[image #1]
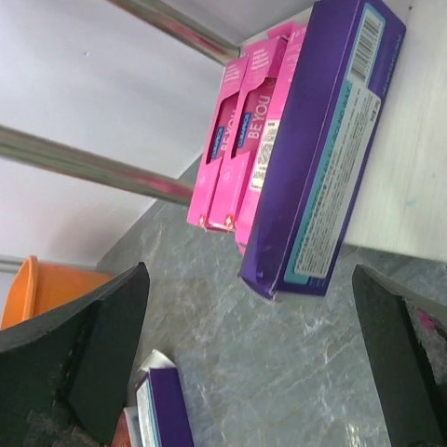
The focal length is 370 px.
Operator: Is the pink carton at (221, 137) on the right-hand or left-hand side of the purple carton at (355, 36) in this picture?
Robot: left
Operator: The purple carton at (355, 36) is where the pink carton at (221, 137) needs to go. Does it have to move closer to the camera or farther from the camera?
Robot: closer
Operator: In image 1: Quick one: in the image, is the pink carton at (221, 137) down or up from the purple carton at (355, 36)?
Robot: down
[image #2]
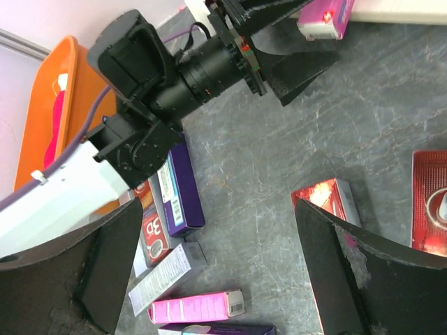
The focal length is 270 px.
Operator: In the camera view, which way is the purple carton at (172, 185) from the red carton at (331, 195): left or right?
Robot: left
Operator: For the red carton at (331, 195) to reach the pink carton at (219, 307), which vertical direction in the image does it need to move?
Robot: down
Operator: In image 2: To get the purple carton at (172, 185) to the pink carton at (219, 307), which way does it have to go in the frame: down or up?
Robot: down
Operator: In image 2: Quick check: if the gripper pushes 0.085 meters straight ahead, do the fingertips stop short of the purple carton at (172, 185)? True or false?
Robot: true
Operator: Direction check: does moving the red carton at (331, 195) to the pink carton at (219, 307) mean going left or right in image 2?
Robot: left
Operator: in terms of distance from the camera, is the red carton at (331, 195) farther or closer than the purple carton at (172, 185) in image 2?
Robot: closer
